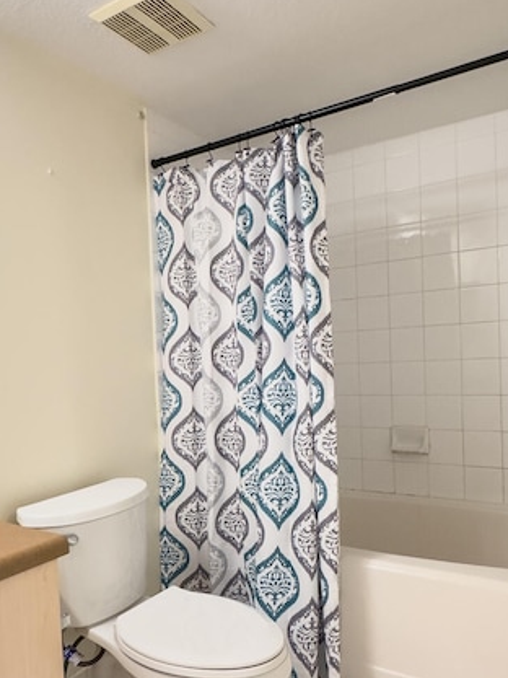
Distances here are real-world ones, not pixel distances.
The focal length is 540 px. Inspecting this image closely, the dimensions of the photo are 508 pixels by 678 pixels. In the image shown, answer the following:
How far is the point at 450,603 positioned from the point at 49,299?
4.92ft

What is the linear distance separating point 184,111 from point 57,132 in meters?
0.61

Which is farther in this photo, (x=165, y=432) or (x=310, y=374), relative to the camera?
(x=165, y=432)

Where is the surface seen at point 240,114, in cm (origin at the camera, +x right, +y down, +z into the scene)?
(-6, -88, 227)

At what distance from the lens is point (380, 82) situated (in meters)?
2.10

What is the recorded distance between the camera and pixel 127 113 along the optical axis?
2.02m

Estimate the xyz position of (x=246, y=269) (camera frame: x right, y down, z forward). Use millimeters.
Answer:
(-30, -211, 1774)

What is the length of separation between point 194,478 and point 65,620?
627 millimetres

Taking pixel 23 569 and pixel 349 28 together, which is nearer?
pixel 23 569

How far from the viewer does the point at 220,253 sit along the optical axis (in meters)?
1.86

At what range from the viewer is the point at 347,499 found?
2.49 meters

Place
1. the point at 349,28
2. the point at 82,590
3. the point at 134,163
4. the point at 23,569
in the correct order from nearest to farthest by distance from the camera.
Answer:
1. the point at 23,569
2. the point at 82,590
3. the point at 349,28
4. the point at 134,163

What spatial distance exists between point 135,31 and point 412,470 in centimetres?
198

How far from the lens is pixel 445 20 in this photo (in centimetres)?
172

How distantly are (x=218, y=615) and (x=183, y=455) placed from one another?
0.63 m

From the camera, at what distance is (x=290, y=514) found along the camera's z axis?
1.65m

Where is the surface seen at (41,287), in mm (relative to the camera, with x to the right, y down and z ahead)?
(-653, -147, 1648)

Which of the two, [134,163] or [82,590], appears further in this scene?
[134,163]

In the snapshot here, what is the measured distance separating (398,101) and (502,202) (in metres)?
0.60

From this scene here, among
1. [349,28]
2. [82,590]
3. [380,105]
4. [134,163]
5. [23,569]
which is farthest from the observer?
[380,105]

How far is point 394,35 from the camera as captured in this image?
1.78 metres

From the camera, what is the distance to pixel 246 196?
5.88 feet

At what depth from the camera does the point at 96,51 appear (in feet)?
5.71
